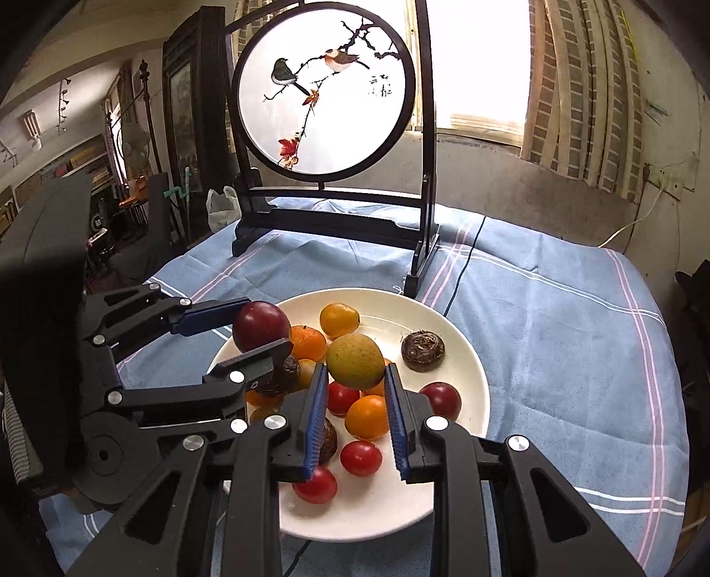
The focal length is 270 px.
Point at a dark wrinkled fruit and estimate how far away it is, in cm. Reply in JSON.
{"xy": [422, 347], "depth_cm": 25.1}
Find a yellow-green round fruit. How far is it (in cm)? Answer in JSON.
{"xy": [353, 357], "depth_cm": 11.5}
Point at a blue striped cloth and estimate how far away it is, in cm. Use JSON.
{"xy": [563, 323], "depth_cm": 28.7}
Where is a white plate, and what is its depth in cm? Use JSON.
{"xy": [376, 505], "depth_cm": 15.9}
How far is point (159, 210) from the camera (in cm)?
151.0
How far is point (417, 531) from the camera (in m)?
0.144
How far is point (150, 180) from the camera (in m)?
1.504
